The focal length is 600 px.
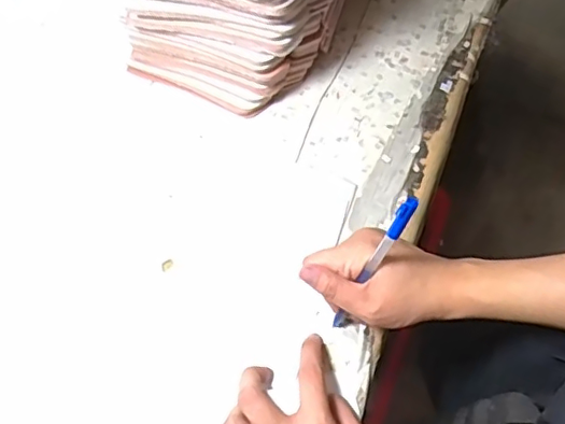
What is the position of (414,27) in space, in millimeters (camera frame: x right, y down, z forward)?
(138, -193, 627)

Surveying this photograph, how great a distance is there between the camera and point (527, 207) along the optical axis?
1446 mm

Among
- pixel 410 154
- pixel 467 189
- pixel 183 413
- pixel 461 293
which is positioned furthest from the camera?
pixel 467 189

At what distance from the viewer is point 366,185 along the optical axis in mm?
569

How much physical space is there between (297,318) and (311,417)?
0.336 feet

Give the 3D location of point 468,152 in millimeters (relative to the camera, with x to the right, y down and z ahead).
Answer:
(454, -146, 1458)

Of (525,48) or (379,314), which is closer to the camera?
(379,314)

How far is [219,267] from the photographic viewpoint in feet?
1.821

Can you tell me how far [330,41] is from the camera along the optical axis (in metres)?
0.613

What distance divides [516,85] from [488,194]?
0.358 m

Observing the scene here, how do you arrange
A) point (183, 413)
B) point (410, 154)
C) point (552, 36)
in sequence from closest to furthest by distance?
1. point (183, 413)
2. point (410, 154)
3. point (552, 36)

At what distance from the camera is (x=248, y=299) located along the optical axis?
54.8 cm

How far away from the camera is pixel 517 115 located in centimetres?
148.0

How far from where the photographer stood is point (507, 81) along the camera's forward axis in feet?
5.269

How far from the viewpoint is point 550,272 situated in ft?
1.412

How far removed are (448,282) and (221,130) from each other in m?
0.274

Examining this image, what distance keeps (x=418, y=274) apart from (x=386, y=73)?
242 mm

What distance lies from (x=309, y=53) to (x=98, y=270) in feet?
0.954

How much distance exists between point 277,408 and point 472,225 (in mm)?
1088

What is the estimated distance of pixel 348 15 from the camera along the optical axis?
2.137ft

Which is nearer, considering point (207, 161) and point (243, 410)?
point (243, 410)

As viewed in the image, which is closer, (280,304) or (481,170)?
(280,304)

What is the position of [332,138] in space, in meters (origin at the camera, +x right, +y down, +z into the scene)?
(0.049, -0.073, 0.593)
